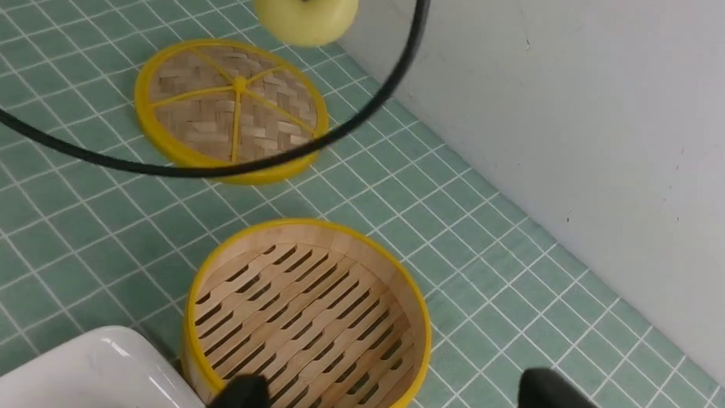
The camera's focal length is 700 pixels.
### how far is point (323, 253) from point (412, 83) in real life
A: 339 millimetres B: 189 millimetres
A: 339 millimetres

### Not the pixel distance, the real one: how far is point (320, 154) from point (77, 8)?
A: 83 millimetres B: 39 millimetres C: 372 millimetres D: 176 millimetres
C: 372 millimetres

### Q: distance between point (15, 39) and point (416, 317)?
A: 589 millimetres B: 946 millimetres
A: 589 millimetres

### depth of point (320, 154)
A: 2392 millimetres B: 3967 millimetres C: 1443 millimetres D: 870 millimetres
D: 870 millimetres

